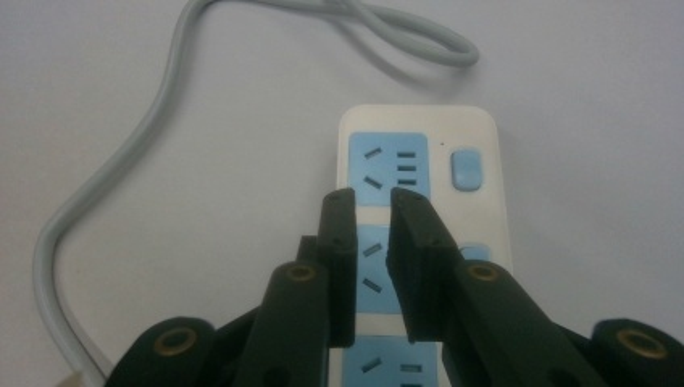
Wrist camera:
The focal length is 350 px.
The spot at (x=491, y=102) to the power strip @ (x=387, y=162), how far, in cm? 8.2 centimeters
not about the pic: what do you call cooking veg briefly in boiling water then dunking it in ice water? blanching
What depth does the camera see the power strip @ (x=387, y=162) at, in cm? 15.0 centimeters
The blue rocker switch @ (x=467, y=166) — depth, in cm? 14.7 centimeters
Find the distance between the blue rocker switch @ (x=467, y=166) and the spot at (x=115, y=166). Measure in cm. 17.6 centimeters
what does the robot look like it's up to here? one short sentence It seems to be reaching toward a power strip, maybe to grasp it or press a switch.
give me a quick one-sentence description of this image A black two-fingered gripper is over a white power strip with blue socket panels, on a pale surface with a grey cable looping around.
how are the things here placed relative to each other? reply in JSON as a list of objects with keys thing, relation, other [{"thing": "power strip", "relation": "on", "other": "pale surface"}, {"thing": "grey cable", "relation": "on", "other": "pale surface"}, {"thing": "blue switch", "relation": "next to", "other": "blue socket panel"}]
